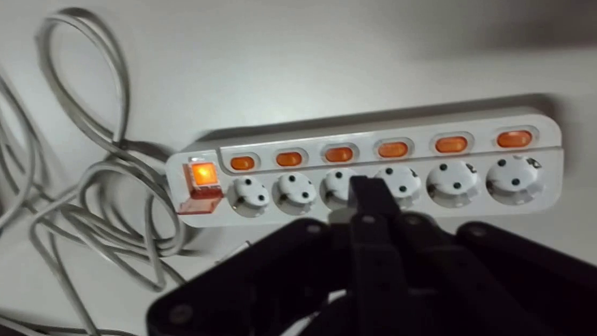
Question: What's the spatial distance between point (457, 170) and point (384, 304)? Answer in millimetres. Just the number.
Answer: 244

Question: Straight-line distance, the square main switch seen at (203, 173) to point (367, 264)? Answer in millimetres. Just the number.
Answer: 277

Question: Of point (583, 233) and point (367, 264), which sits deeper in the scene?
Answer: point (583, 233)

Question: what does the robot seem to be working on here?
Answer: It looks like the gripper is positioned over a power strip, maybe to press a switch or use a socket.

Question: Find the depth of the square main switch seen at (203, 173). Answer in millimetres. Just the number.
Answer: 354

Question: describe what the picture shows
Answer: A dark gripper hangs over a white power strip with a row of round sockets, orange switches and a lit square switch at the left end, next to a coiled cable on a pale surface.

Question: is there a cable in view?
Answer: Yes, a pale cable lies in loose coils on the left.

